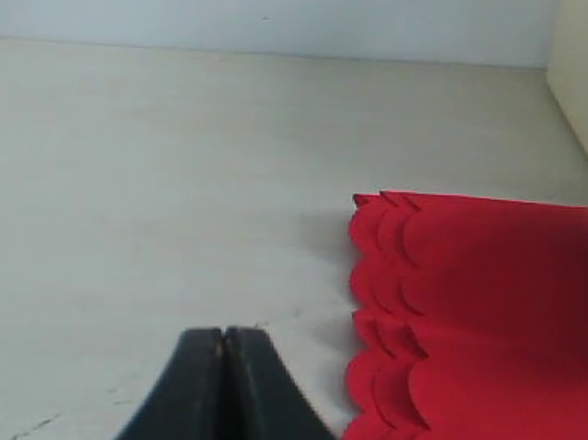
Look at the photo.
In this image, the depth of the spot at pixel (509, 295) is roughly 41 centimeters.
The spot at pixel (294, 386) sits 10 centimeters from the camera.
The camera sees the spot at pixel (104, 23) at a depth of 65 centimeters.
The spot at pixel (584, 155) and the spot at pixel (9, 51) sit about 48 centimeters from each other.
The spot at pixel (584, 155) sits 55 centimeters from the camera.
